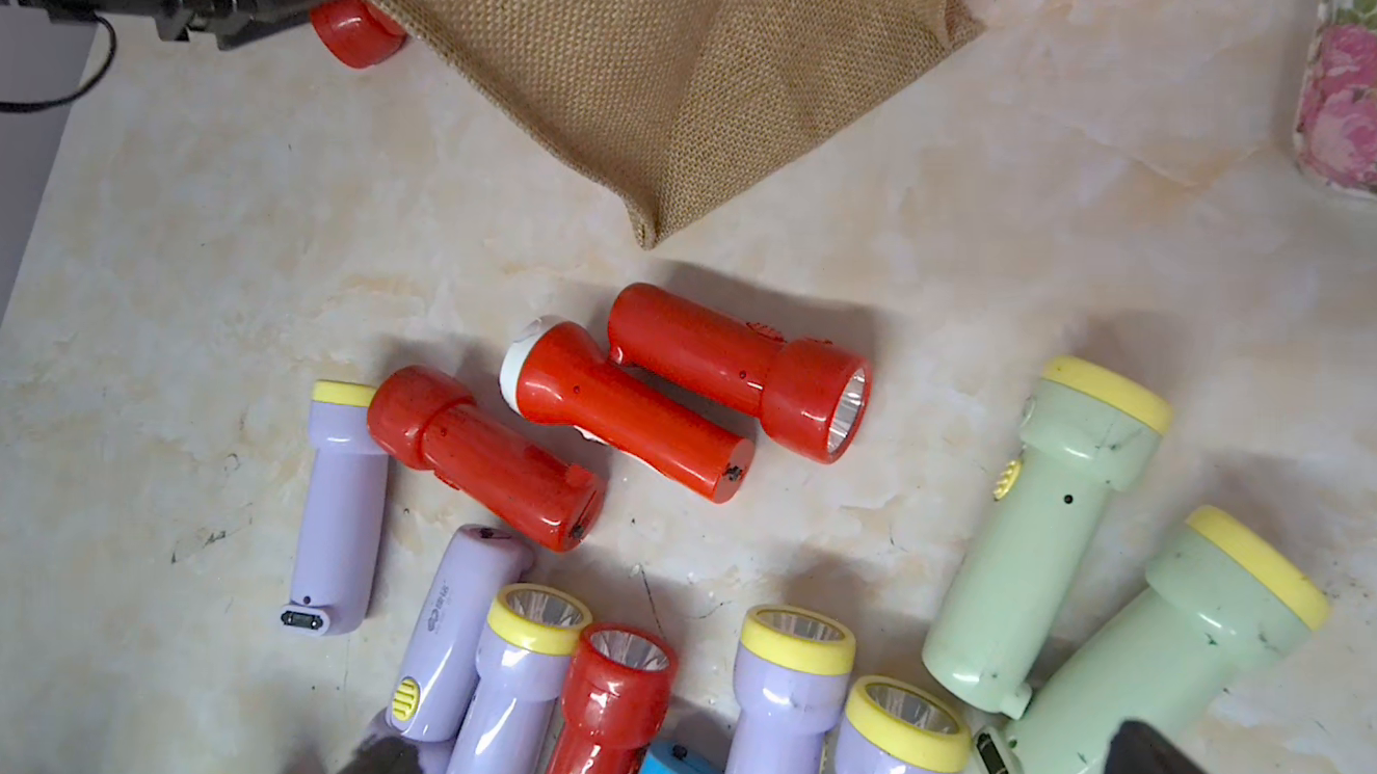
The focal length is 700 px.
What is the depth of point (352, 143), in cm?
44.7
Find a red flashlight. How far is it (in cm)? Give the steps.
Position in the image: (424, 418)
Edges: (379, 389), (587, 529)
Size in pixels = sqrt((587 - 379)**2 + (529 - 389)**2) = 251 px
True size ~ 12.5 cm
Depth = focal length * true size / size in pixels = 700 * 12.5 / 251 = 34.9 cm
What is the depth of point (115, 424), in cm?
47.3
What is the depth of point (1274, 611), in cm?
21.8
